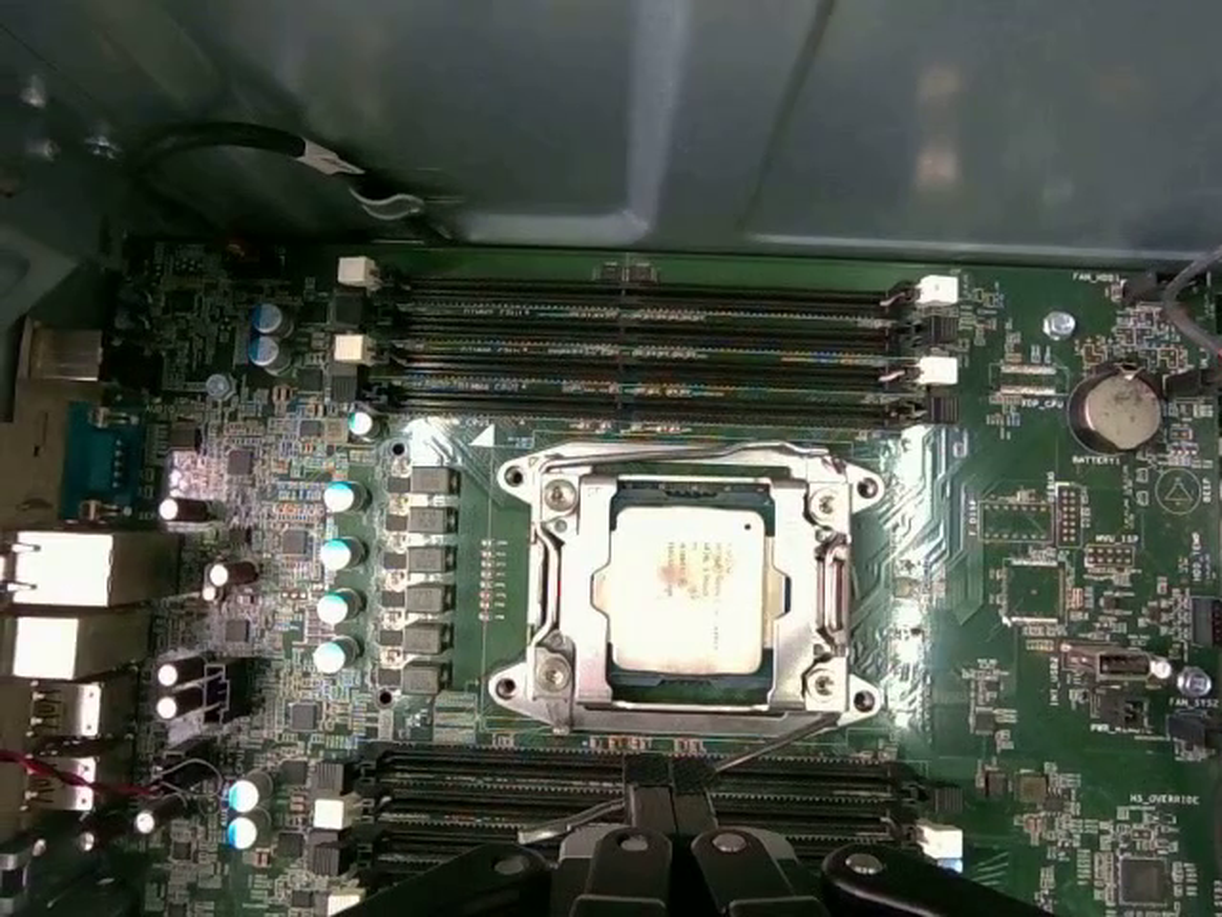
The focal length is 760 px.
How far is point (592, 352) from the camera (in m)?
0.20
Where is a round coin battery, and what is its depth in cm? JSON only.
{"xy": [1116, 407], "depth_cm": 19.7}
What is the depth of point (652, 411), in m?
0.20
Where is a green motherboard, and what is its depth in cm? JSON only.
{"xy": [1032, 661], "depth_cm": 19.9}
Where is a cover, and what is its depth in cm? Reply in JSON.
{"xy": [833, 574], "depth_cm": 19.4}
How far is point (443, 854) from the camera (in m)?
0.19
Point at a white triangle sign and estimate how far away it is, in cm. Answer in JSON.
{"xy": [1184, 488], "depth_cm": 20.2}
